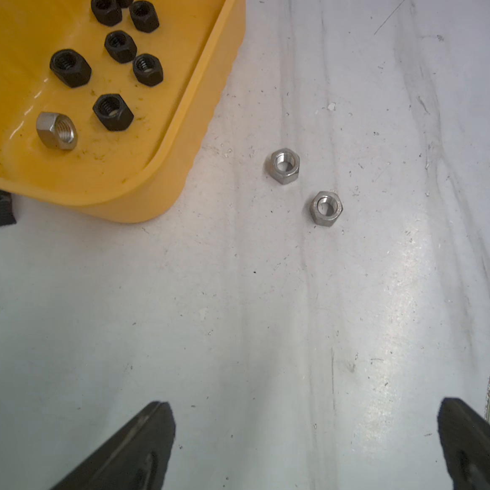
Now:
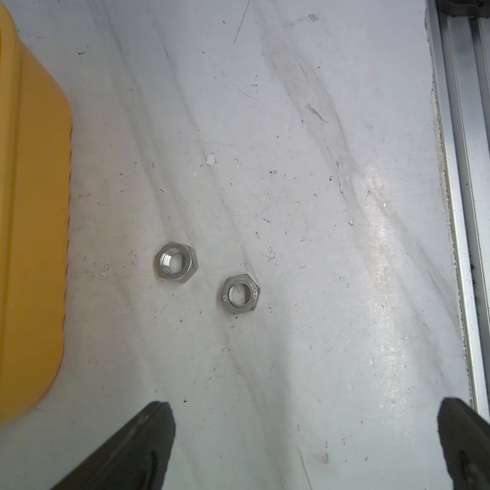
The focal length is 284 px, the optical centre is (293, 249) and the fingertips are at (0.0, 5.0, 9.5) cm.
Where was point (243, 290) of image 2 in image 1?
[328, 206]
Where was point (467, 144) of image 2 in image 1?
out of view
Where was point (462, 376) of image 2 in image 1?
[488, 353]
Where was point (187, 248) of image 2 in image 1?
[296, 158]
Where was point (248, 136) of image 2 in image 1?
[365, 101]
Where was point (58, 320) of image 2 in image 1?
[185, 172]
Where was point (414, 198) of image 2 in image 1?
[485, 196]
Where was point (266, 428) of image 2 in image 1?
[311, 321]
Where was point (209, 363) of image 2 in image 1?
[283, 252]
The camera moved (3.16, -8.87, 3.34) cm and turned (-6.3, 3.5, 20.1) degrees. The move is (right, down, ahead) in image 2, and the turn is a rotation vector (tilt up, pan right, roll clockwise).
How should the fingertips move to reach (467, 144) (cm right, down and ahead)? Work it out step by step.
Match in image 1: out of view, so can't triangulate
Depth by eye ≈ 23.6 cm
Right of the camera ≈ 14.4 cm
Down from the camera ≈ -8.2 cm
From the fingertips = (right, down, depth) - fingertips = (14.4, -8.2, 23.6) - (0.0, 5.0, 9.5) = (14.4, -13.2, 14.1) cm
Between the fingers? no
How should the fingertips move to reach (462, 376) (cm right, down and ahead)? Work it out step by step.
Match in image 1: (488, 353)
Lens distortion: small
Without the rotation = (488, 353) rotated by (6.3, -3.5, -20.1) degrees = (477, 251)
Parallax in y = 251 - 376 = -125 px
Pixels from centre = 251 - 249 = 2 px
Depth = (focal length × move down - pixels from centre × move ahead) / parallax = (284 × (-8.87) - 2 × 3.34) / (-125) = (-2519.08 - 6.68) / (-125) = -2525.76 / (-125) = 20.2 cm
Right of the camera ≈ 12.0 cm
Down from the camera ≈ 8.5 cm
From the fingertips = (right, down, depth) - fingertips = (12.0, 8.5, 20.2) - (0.0, 5.0, 9.5) = (12.0, 3.5, 10.7) cm
Between the fingers? no
